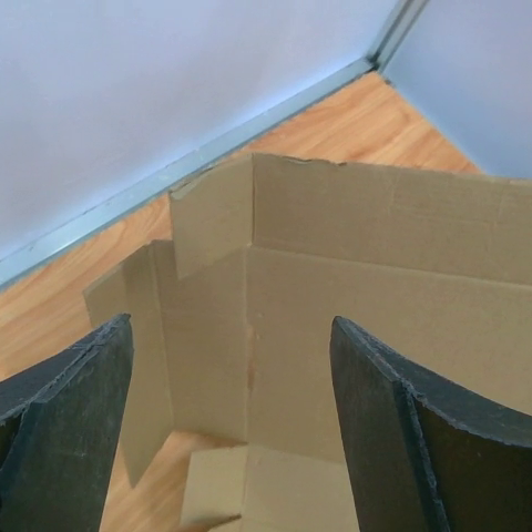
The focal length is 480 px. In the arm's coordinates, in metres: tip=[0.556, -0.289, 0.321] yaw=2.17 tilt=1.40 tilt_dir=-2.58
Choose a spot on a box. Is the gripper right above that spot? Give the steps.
Box: pixel (518, 279)
Spot straight below the gripper: (158, 459)
Gap right in the picture ≈ 0.162 m
Gap up in the picture ≈ 0.060 m
Picture right, in the arm's axes = (cos(yaw), sin(yaw)) = (cos(2.17), sin(2.17)) = (-0.564, 0.826)
Picture up, in the arm's axes = (-sin(yaw), cos(yaw)) = (-0.826, -0.564)
Move = gap right × picture right + gap up × picture up = 0.162 × (-0.564, 0.826) + 0.060 × (-0.826, -0.564) = (-0.141, 0.100) m
Goal = tip + move = (0.556, -0.289) + (-0.141, 0.100) = (0.415, -0.189) m
Distance to move = √((-0.141)² + 0.100²) = 0.173 m
Lined up (within 0.02 m)? 0.173 ≥ 0.02, so no
